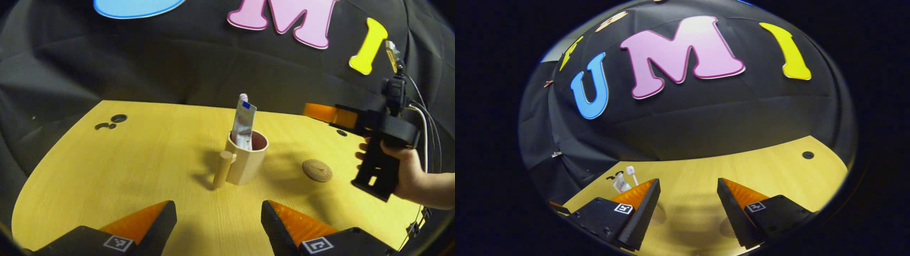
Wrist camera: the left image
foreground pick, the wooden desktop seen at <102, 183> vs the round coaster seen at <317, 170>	The wooden desktop
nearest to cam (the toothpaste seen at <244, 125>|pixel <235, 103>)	The toothpaste seen at <244, 125>
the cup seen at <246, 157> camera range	28 cm
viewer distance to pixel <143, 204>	24 cm
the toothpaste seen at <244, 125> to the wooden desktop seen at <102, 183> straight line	30 cm
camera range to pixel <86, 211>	19 cm
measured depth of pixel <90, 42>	34 cm
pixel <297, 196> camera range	31 cm
